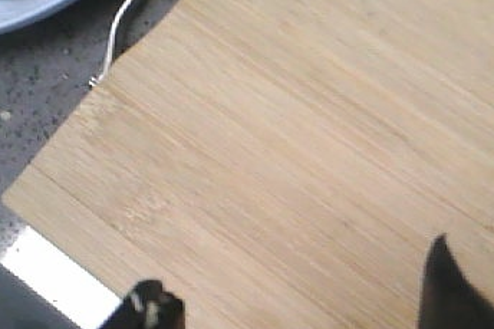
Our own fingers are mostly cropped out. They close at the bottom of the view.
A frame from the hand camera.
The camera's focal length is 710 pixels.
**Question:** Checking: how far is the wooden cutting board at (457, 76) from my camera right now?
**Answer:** 30.3 cm

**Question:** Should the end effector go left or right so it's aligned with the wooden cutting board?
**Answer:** right

